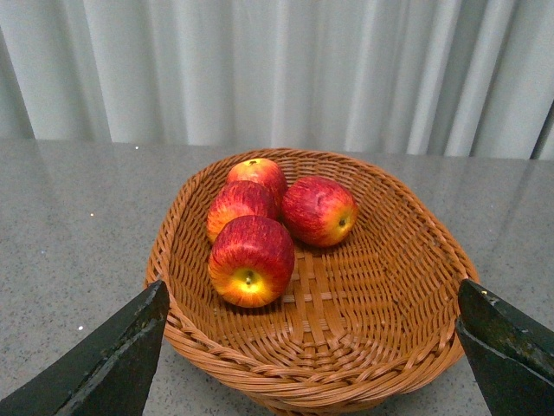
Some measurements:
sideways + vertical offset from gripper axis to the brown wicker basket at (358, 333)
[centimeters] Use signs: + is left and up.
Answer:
[-5.4, -14.0]
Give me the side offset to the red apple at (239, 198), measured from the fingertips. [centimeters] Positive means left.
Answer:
4.2
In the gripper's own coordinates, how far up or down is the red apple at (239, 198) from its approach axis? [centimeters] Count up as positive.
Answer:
-7.4
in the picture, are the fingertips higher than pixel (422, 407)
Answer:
yes
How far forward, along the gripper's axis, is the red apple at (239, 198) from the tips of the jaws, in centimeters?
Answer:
19.7
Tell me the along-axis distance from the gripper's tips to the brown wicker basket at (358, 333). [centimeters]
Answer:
10.3
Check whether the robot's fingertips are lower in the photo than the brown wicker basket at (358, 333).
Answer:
no
